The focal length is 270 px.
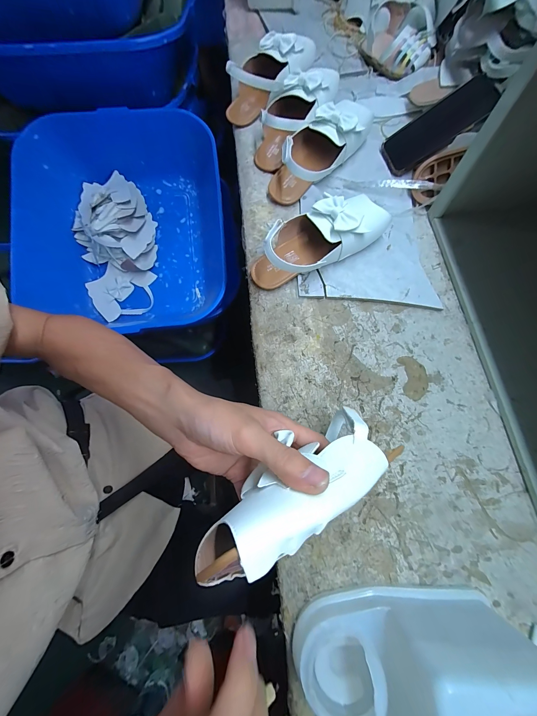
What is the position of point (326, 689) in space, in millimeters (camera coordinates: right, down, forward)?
(53, 304, 243)

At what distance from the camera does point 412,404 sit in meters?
0.350

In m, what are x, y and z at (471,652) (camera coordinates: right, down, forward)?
(0.160, 0.233, 0.209)

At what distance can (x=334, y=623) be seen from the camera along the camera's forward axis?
0.830 ft

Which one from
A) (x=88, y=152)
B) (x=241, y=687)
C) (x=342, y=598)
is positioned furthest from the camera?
(x=88, y=152)

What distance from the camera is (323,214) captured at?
0.362 metres

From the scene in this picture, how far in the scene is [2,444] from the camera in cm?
24.5

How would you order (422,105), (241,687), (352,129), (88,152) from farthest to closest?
(88,152) → (422,105) → (352,129) → (241,687)

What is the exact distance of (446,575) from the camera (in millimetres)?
294

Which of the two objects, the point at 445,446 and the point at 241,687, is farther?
the point at 445,446

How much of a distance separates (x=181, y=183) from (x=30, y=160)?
0.379m

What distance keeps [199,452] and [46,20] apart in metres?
0.952

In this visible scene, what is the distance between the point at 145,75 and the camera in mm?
648

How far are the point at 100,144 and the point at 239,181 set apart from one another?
57.5cm

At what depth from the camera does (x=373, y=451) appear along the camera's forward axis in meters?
0.224

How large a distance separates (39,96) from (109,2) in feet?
1.011

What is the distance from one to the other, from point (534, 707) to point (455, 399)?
10.09 inches

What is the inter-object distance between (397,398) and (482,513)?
15.6 cm

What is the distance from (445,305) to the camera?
15.12 inches

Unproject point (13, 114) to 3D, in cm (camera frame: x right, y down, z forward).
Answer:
(-69.6, -66.6, 72.5)

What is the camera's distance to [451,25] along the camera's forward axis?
0.448 m

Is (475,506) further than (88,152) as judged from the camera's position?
No

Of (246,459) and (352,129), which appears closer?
(246,459)
